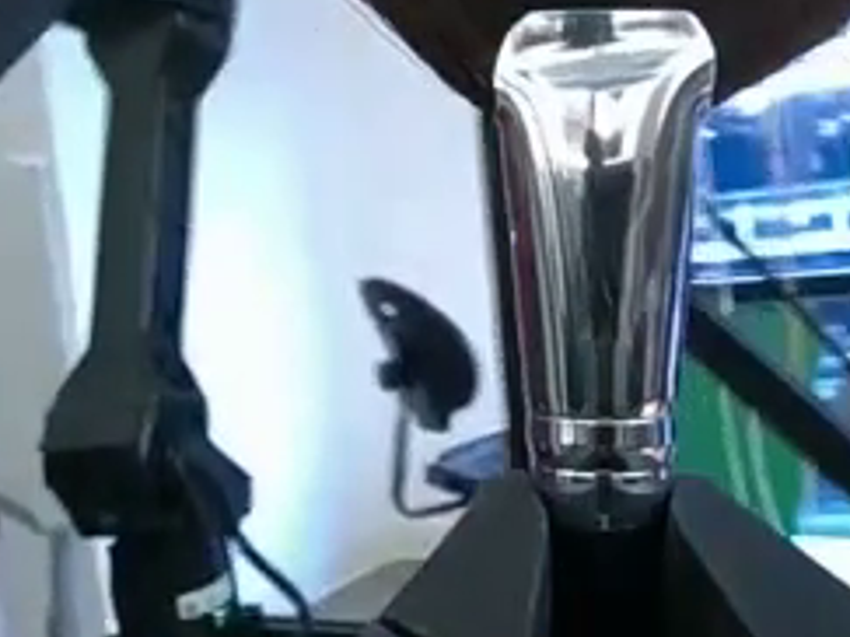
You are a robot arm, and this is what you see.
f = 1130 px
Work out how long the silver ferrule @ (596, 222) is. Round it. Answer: 0.04m
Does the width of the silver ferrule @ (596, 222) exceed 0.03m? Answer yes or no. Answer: No
